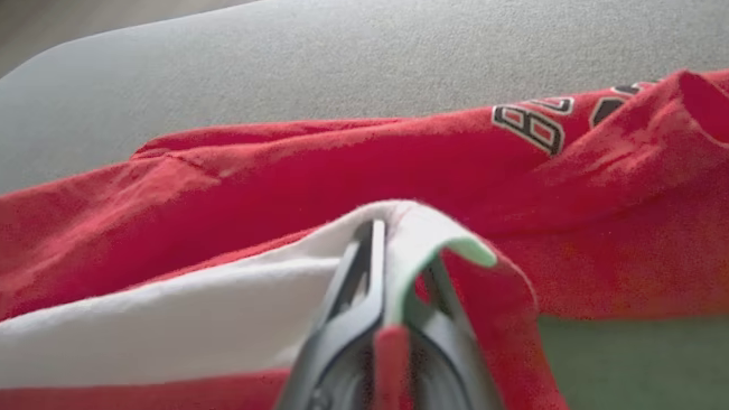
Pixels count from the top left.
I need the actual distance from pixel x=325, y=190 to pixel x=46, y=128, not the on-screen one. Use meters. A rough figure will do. ~0.30 meters
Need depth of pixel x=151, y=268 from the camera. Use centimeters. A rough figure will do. ~19 centimeters
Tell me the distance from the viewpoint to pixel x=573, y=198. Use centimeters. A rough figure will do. ~16 centimeters
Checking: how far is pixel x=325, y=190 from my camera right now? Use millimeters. ~188 millimeters
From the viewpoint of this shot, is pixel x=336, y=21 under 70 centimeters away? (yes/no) yes
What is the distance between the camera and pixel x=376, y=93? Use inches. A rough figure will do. ~11 inches
